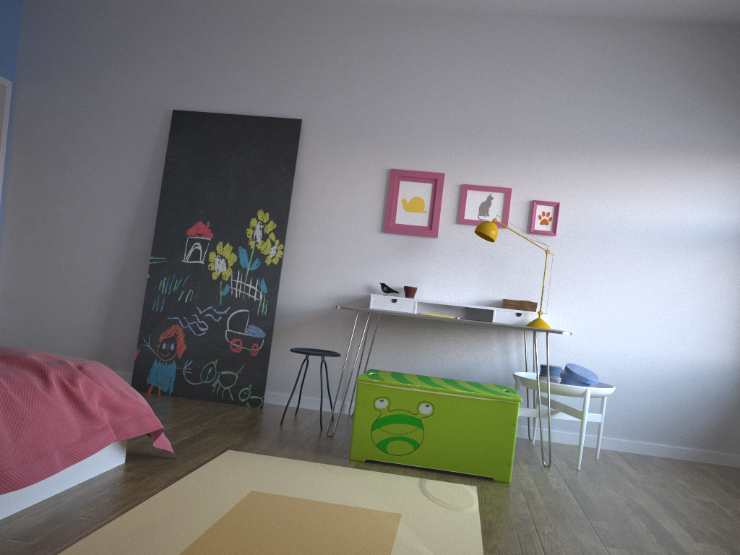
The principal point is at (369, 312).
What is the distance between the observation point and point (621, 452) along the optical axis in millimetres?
4174

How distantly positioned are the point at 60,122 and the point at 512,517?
4.24m

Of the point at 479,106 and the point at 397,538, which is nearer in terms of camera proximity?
the point at 397,538

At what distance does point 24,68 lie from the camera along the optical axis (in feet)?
15.7

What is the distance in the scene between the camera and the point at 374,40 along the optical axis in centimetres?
443

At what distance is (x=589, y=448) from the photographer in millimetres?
4199

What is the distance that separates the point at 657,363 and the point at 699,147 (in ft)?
4.66

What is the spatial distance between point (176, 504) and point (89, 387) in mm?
542

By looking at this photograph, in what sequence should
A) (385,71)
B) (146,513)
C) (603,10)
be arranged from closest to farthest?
1. (146,513)
2. (603,10)
3. (385,71)

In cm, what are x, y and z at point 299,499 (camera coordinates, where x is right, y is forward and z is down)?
(-27, 249, 73)

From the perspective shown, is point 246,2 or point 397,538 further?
point 246,2

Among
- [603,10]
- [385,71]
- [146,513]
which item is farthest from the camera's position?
[385,71]

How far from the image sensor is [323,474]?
2877 millimetres

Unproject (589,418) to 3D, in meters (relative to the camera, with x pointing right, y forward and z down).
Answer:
(1.33, 3.87, 0.64)

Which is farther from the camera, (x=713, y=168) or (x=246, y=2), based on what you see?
(x=246, y=2)

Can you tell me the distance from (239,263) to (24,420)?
2515 millimetres

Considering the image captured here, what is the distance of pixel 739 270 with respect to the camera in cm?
412

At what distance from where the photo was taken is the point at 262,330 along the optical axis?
4.37 metres

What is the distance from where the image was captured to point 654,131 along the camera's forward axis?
418cm

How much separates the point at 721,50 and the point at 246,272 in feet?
11.3

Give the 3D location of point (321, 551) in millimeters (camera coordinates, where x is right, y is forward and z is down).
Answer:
(-151, 2015, 751)

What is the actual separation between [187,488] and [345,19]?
11.2 feet

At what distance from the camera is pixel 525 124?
430 cm
